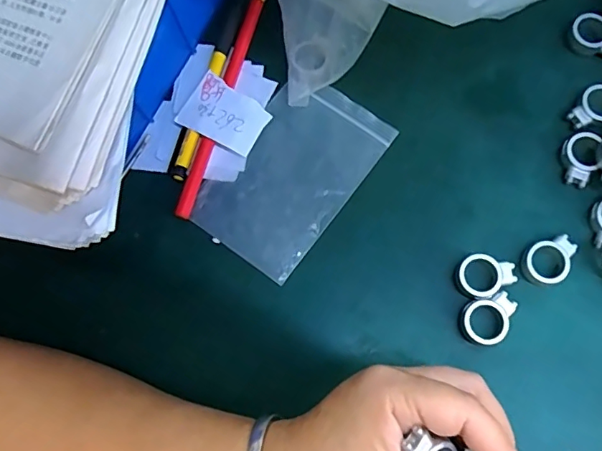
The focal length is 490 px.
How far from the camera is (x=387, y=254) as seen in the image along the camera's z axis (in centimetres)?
30.1

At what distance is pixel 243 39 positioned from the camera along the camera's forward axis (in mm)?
339

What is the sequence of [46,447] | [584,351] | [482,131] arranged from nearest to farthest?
[46,447] → [584,351] → [482,131]

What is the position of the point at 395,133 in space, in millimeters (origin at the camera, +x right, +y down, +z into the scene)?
(63, -59, 322)

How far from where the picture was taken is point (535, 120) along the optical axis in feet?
1.042

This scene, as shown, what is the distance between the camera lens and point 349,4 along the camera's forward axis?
11.25 inches

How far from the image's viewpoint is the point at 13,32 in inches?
9.14

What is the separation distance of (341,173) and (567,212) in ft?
0.470

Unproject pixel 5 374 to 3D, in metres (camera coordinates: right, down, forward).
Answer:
(-0.134, 0.068, 0.231)

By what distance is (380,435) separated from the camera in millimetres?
198

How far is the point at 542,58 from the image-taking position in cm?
32.8

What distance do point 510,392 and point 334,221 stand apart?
14.4 centimetres

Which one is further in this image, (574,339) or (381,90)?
(381,90)

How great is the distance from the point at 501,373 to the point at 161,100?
0.891ft

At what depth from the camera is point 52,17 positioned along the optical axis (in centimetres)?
22.7

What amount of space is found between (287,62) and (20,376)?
9.18 inches

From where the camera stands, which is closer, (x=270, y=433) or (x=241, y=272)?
(x=270, y=433)

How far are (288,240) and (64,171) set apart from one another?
13.4 centimetres

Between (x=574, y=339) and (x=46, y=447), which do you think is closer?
(x=46, y=447)

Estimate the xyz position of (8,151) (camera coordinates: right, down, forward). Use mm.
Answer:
(-123, -31, 219)

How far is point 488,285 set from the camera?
28.3 cm

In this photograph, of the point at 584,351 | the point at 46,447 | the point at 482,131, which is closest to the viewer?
the point at 46,447

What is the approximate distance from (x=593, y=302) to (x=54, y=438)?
0.962 feet
